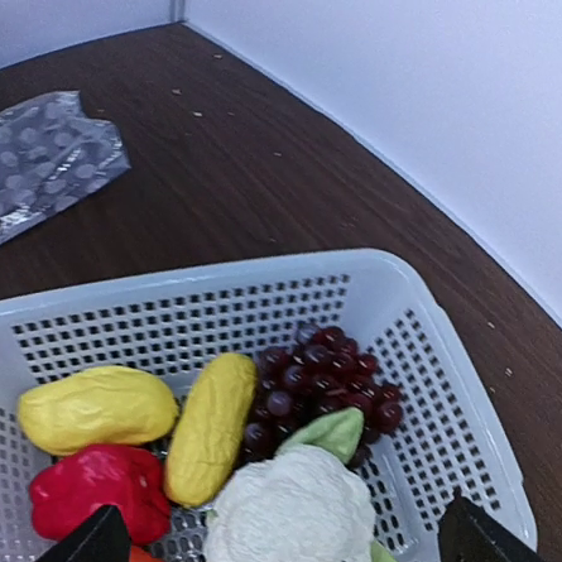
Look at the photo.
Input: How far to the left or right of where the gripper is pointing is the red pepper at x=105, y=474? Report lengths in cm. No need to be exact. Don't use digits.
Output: left by eleven centimetres
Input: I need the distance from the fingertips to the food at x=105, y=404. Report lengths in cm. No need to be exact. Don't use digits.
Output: twenty-one centimetres
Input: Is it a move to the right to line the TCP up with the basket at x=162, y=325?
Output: no
